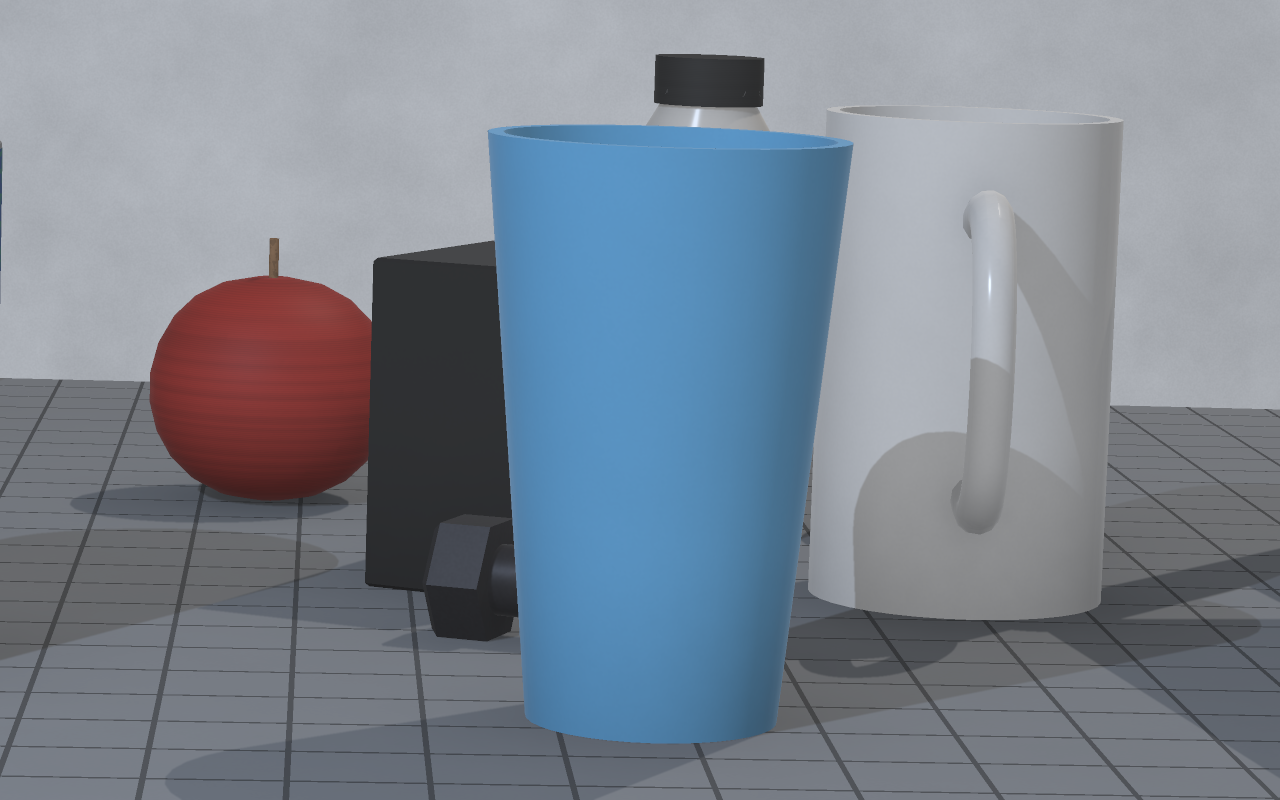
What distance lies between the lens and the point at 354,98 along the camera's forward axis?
1536 millimetres

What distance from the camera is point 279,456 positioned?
107.1 cm

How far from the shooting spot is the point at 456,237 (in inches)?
60.84

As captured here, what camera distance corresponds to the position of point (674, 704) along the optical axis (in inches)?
31.59

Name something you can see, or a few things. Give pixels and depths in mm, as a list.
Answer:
- cup (661, 413): 790 mm

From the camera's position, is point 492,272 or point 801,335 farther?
point 492,272

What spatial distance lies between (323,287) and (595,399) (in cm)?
30.9

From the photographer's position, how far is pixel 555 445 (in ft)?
2.622

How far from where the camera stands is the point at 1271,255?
1568 mm

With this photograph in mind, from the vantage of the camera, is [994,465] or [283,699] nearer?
[283,699]

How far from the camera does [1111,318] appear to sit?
96.8 cm

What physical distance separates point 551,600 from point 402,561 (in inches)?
6.39

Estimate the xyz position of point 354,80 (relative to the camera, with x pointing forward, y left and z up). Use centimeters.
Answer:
(153.5, 10.4, 11.7)

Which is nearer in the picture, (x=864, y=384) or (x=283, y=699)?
(x=283, y=699)

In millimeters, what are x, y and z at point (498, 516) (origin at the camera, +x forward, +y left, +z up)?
(954, 32, -26)

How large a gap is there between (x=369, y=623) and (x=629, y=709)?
13.3cm

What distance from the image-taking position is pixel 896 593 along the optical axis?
95.5 centimetres

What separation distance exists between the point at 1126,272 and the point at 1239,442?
0.954ft
